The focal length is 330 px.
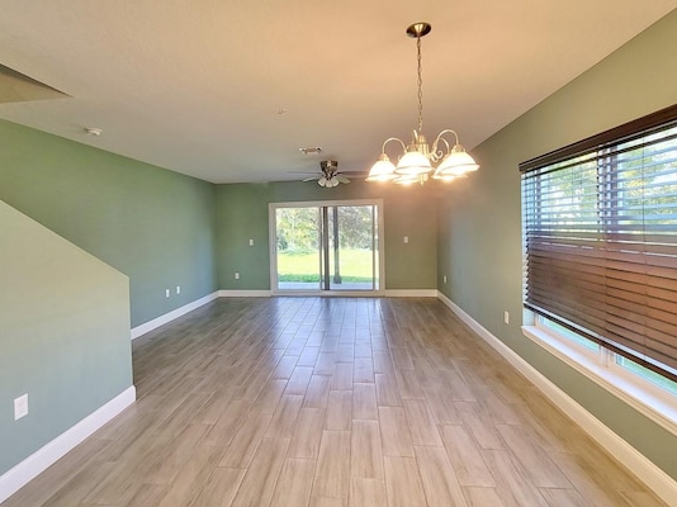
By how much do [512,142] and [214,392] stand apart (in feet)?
12.0

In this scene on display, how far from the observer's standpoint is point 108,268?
2515mm

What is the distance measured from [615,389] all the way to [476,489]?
3.48 ft

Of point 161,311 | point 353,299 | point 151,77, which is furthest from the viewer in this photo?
point 353,299

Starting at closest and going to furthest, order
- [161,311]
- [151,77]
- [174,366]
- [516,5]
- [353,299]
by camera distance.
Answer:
[516,5]
[151,77]
[174,366]
[161,311]
[353,299]

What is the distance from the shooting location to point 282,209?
22.4ft

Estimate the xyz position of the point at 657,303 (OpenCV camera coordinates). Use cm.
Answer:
(166, 25, 186)

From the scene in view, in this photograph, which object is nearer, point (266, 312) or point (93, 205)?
point (93, 205)

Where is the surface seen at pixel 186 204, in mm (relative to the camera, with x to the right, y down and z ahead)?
(-2720, -886, 5743)

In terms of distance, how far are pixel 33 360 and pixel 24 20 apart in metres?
1.85

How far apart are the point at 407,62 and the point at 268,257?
17.7 feet

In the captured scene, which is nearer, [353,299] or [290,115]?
[290,115]

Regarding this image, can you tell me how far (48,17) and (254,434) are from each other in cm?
265

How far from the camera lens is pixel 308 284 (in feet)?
23.2

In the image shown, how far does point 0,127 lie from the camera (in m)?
2.67

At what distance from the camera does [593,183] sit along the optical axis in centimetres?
231

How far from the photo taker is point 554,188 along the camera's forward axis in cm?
274

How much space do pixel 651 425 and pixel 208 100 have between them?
3.44 metres

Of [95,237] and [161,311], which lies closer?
[95,237]

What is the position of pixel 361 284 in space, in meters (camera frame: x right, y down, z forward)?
(0.45, 0.61, 6.96)

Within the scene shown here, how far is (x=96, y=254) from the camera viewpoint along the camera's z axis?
3.77 m

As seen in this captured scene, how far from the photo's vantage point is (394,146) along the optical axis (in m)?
3.99

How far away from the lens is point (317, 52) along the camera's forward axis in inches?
72.5
